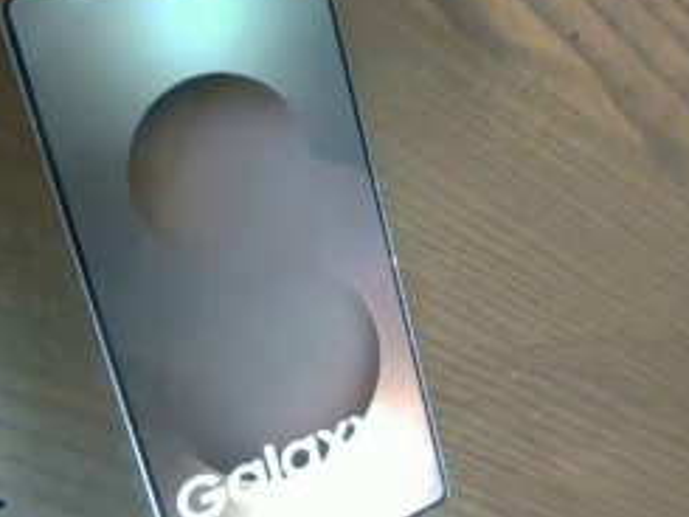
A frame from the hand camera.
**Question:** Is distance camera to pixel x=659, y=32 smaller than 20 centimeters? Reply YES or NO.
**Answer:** NO

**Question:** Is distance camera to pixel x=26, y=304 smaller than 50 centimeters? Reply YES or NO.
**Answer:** YES

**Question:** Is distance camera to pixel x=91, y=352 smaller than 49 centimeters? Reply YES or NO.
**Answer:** YES

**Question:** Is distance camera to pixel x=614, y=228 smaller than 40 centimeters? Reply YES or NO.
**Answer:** YES

